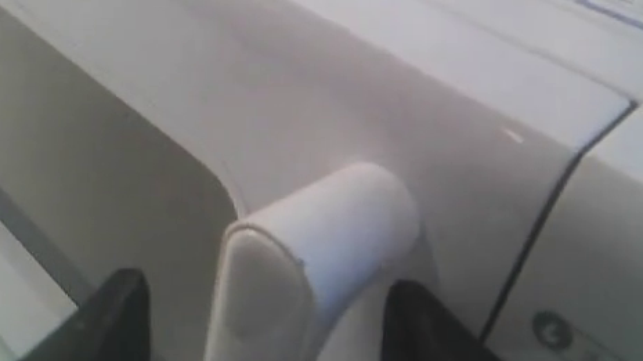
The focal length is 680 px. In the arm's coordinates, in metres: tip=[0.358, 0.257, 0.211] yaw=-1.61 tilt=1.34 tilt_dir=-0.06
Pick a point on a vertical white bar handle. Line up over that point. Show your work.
Vertical white bar handle: at (299, 314)
Where the gripper would land: (266, 327)
Error right in the image: about 0.003 m
Error up in the image: about -0.014 m
Image right, in the arm's axes = (cos(yaw), sin(yaw)) = (cos(-1.61), sin(-1.61)) = (-0.039, -0.999)
Image up, in the arm's axes = (-sin(yaw), cos(yaw)) = (0.999, -0.039)
Move = error right * image right + error up * image up = 0.003 * (-0.039, -0.999) + (-0.014) * (0.999, -0.039) = (-0.014, -0.002) m
Goal = tip + move = (0.358, 0.257) + (-0.014, -0.002) = (0.344, 0.255) m
Distance to move = sqrt((-0.014)^2 + (-0.002)^2) = 0.014 m
Lined up before the move (within 0.02 m)? 0.014 < 0.02, so yes
